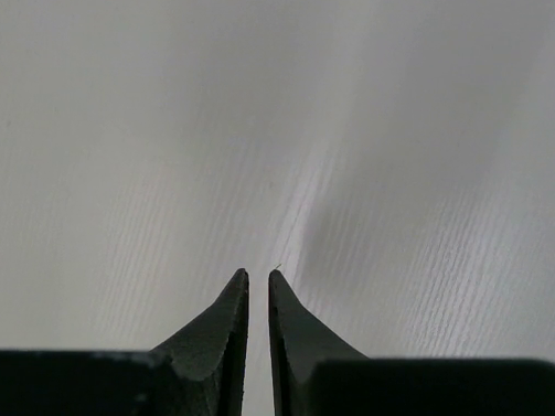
I want to know how far the point at (318, 273) is from the camera.
(1) 38.6cm
(2) 24.6cm
(2)
How far is the point at (160, 236) from the point at (303, 409)?
(1) 13.1cm
(2) 22.8cm
(2)
Any idea how far the point at (57, 298) is from the point at (318, 273)?
(1) 17.4cm
(2) 9.6cm
(3) 31.5cm
(1)
How far is the point at (387, 234) from me, looking through this camera?
(1) 50.4cm
(2) 23.8cm
(2)
Is the point at (303, 409) or is the point at (214, 132) the farther one from the camera?
(1) the point at (303, 409)
(2) the point at (214, 132)
(2)
If I'm looking through this camera, how far away is the point at (53, 323)?
(1) 50.8cm
(2) 28.1cm
(2)
Find the distance between the point at (53, 323) and the point at (387, 234).
(1) 70.2cm
(2) 39.6cm
(3) 22.4cm
(3)
